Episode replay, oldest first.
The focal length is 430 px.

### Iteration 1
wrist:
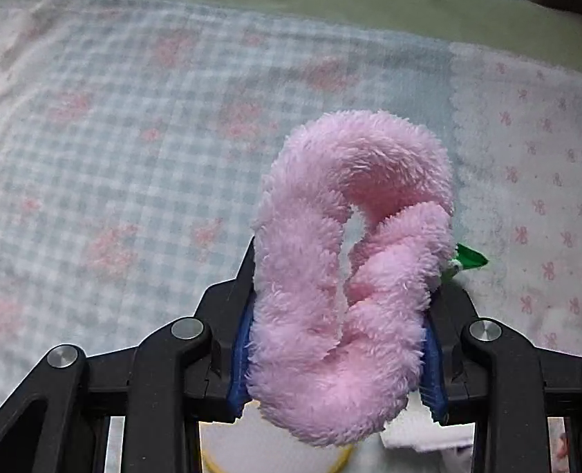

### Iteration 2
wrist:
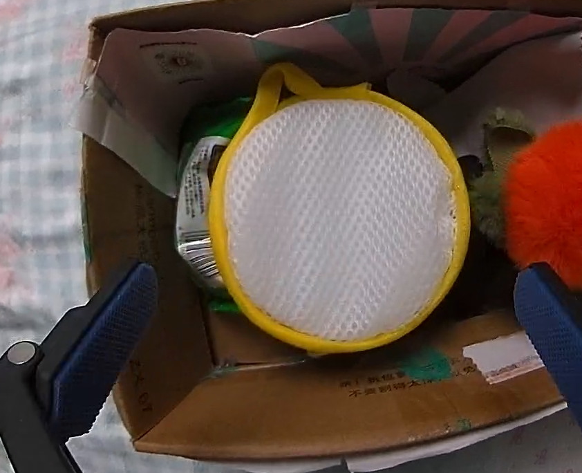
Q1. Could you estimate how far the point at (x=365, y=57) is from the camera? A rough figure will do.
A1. The point at (x=365, y=57) sits about 18 centimeters away.

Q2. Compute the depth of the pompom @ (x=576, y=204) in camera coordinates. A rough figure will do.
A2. 13 centimeters from the camera.

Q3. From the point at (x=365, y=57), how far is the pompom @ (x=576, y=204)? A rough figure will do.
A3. The distance is about 12 centimeters.

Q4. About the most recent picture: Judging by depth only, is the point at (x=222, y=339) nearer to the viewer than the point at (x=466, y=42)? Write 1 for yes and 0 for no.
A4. 0

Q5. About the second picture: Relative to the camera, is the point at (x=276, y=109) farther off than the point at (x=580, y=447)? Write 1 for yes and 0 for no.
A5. 0

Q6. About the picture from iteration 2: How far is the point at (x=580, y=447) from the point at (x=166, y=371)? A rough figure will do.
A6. Roughly 29 centimeters in a straight line.

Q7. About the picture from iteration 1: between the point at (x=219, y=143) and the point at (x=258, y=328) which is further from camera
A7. The more distant is the point at (x=219, y=143).

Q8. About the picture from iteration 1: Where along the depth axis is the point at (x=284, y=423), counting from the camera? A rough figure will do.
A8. Somewhere near 8 centimeters.

